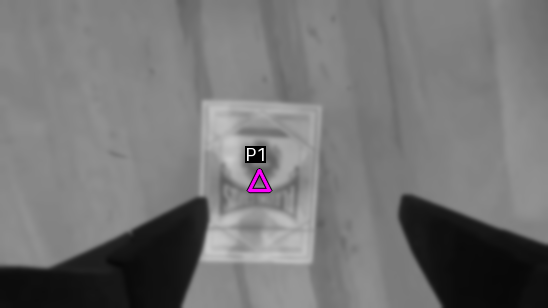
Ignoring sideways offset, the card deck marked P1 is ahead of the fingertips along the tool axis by 0.04 meters.
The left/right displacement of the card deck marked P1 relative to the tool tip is 0.02 meters to the left.
